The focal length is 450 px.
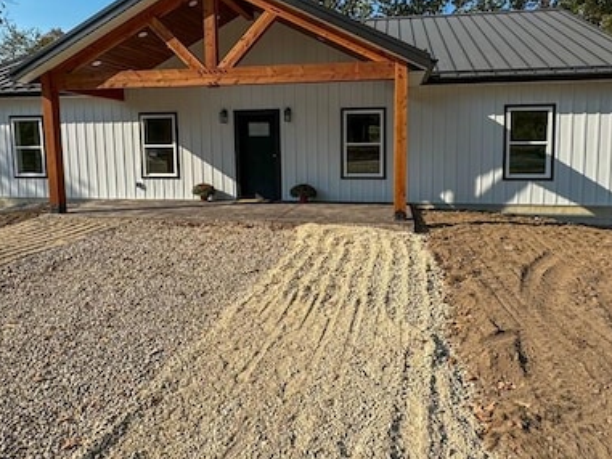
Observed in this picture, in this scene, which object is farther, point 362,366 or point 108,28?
point 108,28

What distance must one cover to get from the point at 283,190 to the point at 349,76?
3.69m

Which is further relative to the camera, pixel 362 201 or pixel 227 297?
pixel 362 201

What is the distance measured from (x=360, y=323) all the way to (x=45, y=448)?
246 centimetres

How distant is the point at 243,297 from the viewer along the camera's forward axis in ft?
15.9

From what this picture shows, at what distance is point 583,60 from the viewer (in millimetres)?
7953

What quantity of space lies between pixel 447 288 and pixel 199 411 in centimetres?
305

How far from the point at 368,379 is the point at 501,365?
102cm

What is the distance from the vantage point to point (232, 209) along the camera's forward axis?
30.0 ft

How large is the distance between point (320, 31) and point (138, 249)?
4372 mm

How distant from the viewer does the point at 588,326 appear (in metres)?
4.05

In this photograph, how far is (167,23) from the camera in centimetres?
864

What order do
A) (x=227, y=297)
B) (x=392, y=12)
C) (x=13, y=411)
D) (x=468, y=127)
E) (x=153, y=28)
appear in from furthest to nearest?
(x=392, y=12), (x=468, y=127), (x=153, y=28), (x=227, y=297), (x=13, y=411)

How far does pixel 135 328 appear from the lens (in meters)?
4.20

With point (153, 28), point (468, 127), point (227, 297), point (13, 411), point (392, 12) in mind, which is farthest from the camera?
point (392, 12)

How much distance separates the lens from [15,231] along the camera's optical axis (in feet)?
26.3

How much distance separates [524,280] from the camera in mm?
5224

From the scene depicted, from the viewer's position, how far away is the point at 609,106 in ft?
26.2

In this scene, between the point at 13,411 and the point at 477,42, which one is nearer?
the point at 13,411

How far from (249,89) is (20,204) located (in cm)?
635

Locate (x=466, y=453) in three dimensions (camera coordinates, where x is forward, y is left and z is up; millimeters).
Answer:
(2528, -868, -1177)

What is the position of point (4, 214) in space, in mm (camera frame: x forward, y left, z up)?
(9973, 6385, 400)

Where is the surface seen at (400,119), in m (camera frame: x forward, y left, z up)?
(6.93, -1.52, 1.77)
